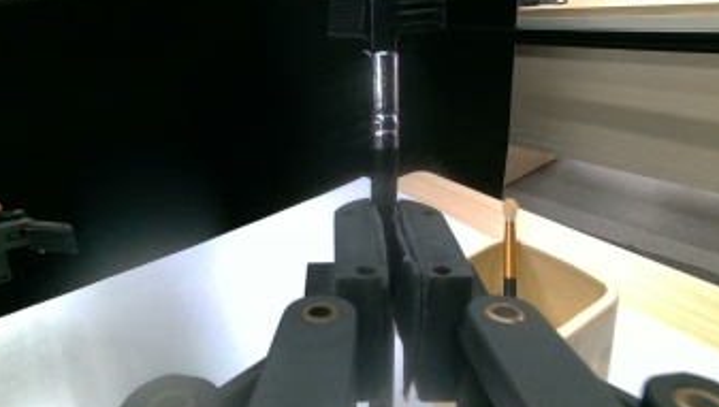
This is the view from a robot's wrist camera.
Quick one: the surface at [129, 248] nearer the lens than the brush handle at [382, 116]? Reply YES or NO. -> NO
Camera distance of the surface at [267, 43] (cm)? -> 128.5cm
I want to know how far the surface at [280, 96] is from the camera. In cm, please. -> 134.6cm
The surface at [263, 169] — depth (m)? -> 1.382m
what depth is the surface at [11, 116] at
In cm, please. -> 99.4cm
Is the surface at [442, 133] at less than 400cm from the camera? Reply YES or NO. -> YES
